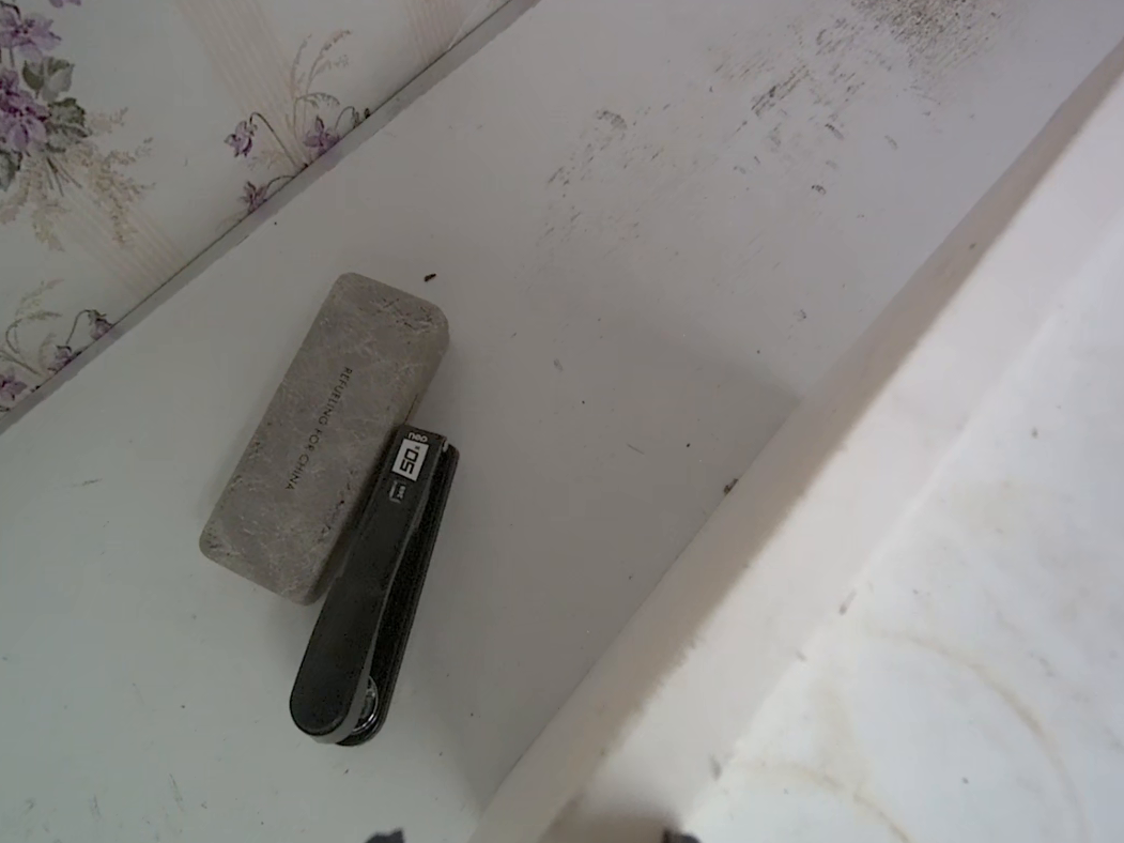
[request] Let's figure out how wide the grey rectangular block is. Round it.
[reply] 6cm
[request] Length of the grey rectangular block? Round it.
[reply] 16cm
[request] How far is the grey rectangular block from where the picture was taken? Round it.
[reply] 38cm
